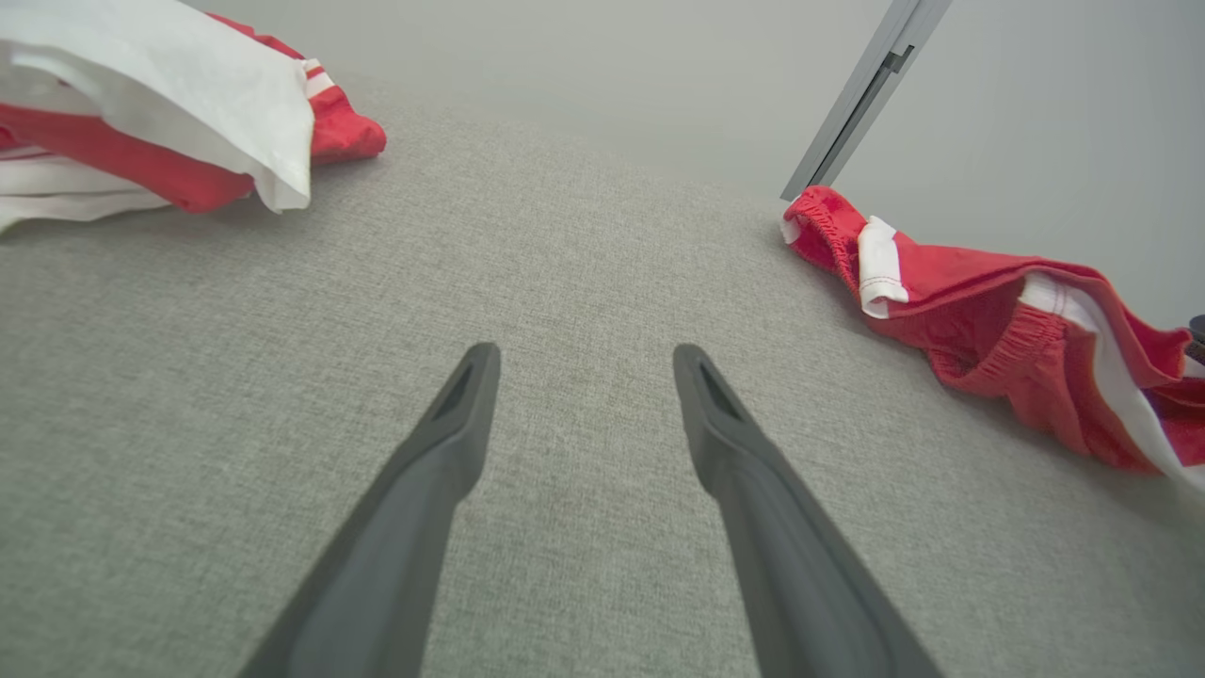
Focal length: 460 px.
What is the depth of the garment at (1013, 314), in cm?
22.1
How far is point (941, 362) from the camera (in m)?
0.248
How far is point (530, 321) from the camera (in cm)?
20.1
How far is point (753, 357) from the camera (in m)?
0.221
